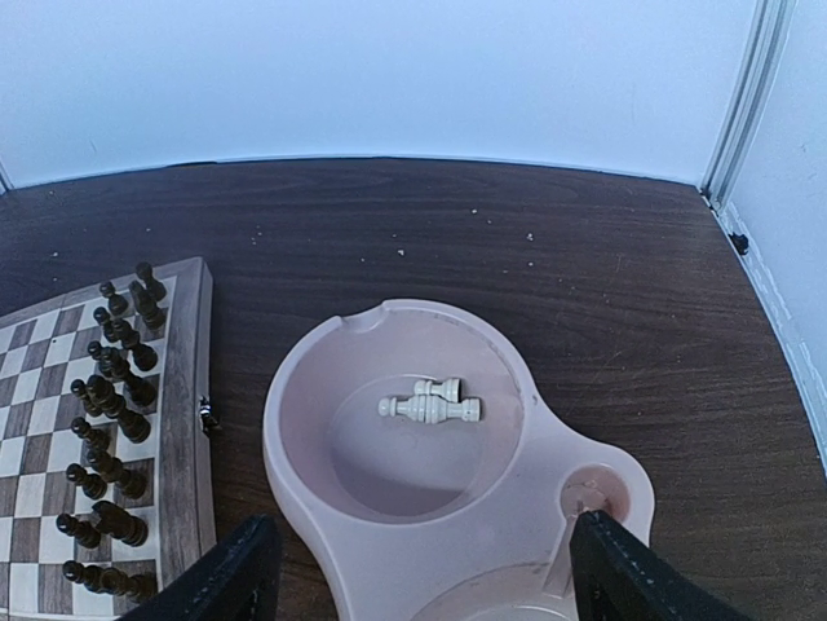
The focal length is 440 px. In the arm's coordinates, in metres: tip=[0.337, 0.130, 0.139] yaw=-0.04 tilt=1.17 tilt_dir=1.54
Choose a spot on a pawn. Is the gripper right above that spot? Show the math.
Pawn: at (93, 485)
Spot straight below the gripper: (435, 584)
Error right in the image ≈ -0.193 m
Error up in the image ≈ 0.034 m
Image right, in the arm's axes = (cos(yaw), sin(yaw)) = (cos(-0.04), sin(-0.04)) = (0.999, -0.040)
Image up, in the arm's axes = (-sin(yaw), cos(yaw)) = (0.040, 0.999)
Move = error right × image right + error up × image up = -0.193 × (0.999, -0.040) + 0.034 × (0.040, 0.999) = (-0.191, 0.042) m
Target = tip + move = (0.337, 0.130) + (-0.191, 0.042) = (0.146, 0.172) m
Distance to move = √((-0.191)² + 0.042²) = 0.196 m
Lined up (within 0.02 m)? 0.196 ≥ 0.02, so no
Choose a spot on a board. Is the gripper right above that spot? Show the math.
Board: at (44, 337)
Spot straight below the gripper: (435, 584)
Error right in the image ≈ -0.319 m
Error up in the image ≈ 0.149 m
Image right, in the arm's axes = (cos(yaw), sin(yaw)) = (cos(-0.04), sin(-0.04)) = (0.999, -0.040)
Image up, in the arm's axes = (-sin(yaw), cos(yaw)) = (0.040, 0.999)
Move = error right × image right + error up × image up = -0.319 × (0.999, -0.040) + 0.149 × (0.040, 0.999) = (-0.313, 0.162) m
Target = tip + move = (0.337, 0.130) + (-0.313, 0.162) = (0.024, 0.292) m
Distance to move = √((-0.313)² + 0.162²) = 0.352 m
Lined up (within 0.02 m)? 0.352 ≥ 0.02, so no
